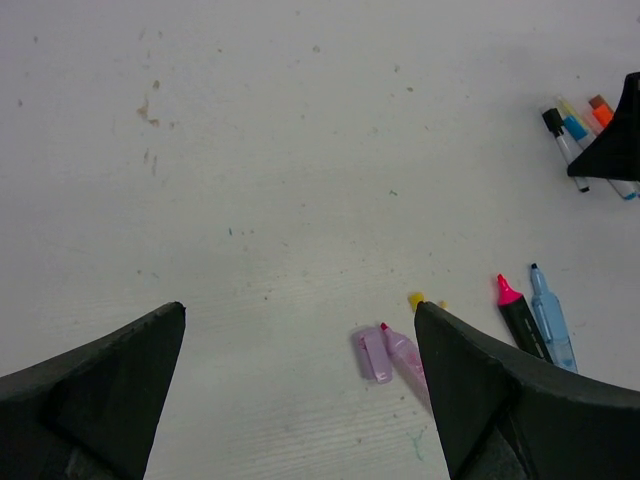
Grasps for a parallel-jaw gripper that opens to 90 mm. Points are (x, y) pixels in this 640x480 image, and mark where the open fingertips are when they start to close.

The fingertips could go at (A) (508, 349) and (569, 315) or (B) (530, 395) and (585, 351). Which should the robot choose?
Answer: A

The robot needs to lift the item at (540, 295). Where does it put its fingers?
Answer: [[496, 323], [564, 311]]

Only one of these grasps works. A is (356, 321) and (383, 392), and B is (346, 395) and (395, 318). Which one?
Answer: A

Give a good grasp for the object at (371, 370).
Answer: [[350, 363], [392, 348]]

